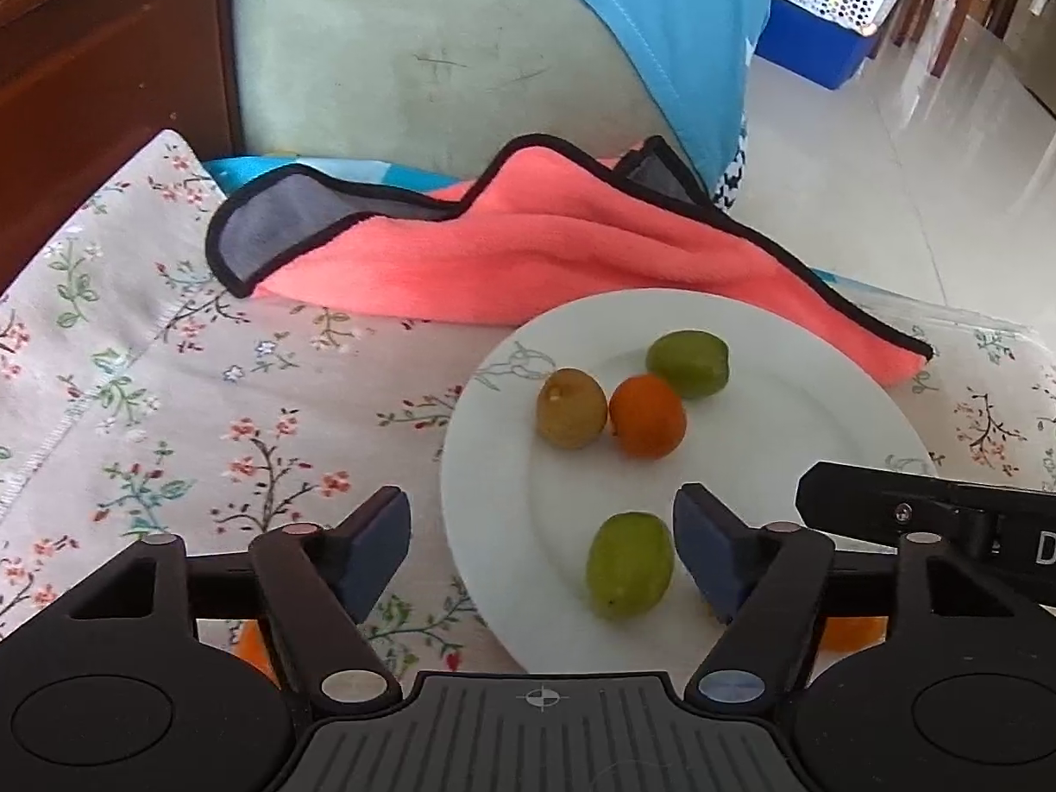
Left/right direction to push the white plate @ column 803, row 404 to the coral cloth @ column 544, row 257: left.
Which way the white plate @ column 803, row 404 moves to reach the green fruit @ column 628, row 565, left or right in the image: left.
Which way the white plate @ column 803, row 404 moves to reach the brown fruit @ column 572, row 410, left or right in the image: left.
